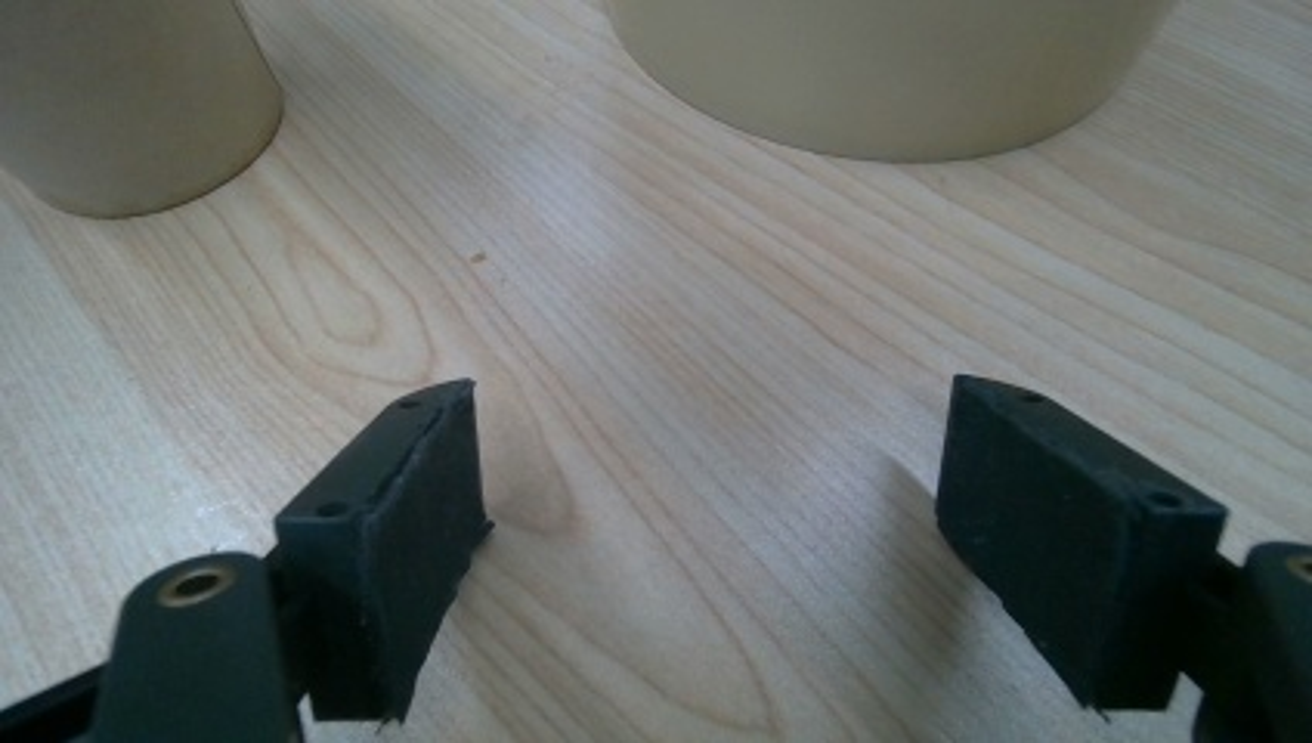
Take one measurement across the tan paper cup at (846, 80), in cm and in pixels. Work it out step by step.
Real span ≈ 9.8 cm
Endpoints: (660, 80), (1118, 80)
Span in pixels = 1118 - 660 = 458 px
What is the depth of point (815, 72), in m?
0.129
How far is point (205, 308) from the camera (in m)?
0.124
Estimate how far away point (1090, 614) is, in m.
0.065
